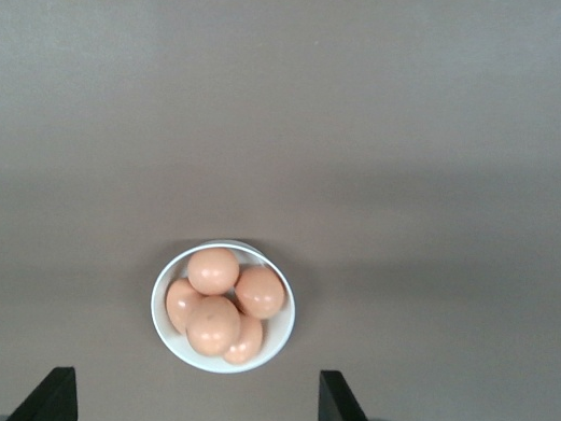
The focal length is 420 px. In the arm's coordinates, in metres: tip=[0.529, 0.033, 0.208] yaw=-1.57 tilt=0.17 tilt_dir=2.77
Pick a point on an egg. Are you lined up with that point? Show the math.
Egg: at (212, 266)
Going straight down, the gripper lands at: (227, 238)
Offset right in the picture: about -0.011 m
Offset up in the picture: about -0.016 m
Picture right, in the arm's axes = (cos(yaw), sin(yaw)) = (cos(-1.57), sin(-1.57)) = (0.001, -1.000)
Picture up, in the arm's axes = (-sin(yaw), cos(yaw)) = (1.000, 0.001)
Move = offset right * picture right + offset up * picture up = -0.011 * (0.001, -1.000) + (-0.016) * (1.000, 0.001) = (-0.016, 0.011) m
Goal = tip + move = (0.529, 0.033) + (-0.016, 0.011) = (0.513, 0.044) m
Distance to move = sqrt((-0.016)^2 + 0.011^2) = 0.019 m
Lined up (within 0.02 m)? 0.019 < 0.02, so yes
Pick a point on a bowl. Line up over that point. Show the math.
Bowl: at (280, 325)
Going straight down, the gripper lands at: (227, 238)
Offset right in the picture: about 0.045 m
Offset up in the picture: about -0.076 m
Picture right, in the arm's axes = (cos(yaw), sin(yaw)) = (cos(-1.57), sin(-1.57)) = (0.001, -1.000)
Picture up, in the arm's axes = (-sin(yaw), cos(yaw)) = (1.000, 0.001)
Move = offset right * picture right + offset up * picture up = 0.045 * (0.001, -1.000) + (-0.076) * (1.000, 0.001) = (-0.076, -0.045) m
Goal = tip + move = (0.529, 0.033) + (-0.076, -0.045) = (0.453, -0.012) m
Distance to move = sqrt((-0.076)^2 + (-0.045)^2) = 0.088 m
Lined up to begin with (within 0.02 m)? 0.088 >= 0.02, so no
